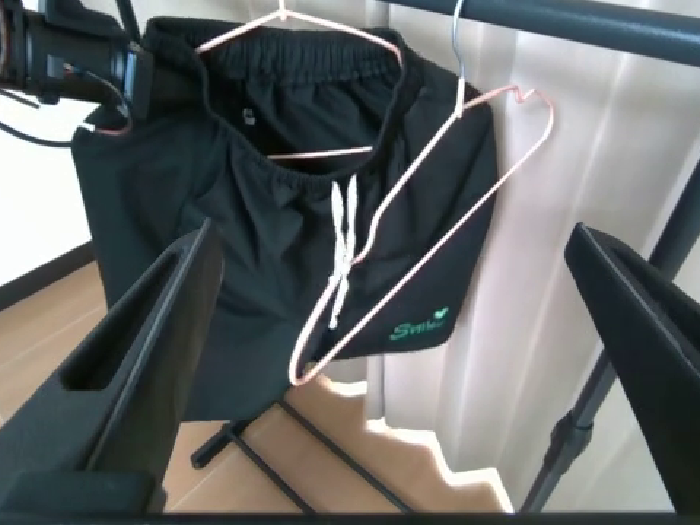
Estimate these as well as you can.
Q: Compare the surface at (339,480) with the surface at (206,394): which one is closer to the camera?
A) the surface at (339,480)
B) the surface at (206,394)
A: B)
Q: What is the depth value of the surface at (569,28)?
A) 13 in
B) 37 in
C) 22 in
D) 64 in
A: A)
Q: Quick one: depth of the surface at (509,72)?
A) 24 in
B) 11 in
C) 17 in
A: A)
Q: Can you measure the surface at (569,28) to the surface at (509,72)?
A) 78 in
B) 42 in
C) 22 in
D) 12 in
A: D)
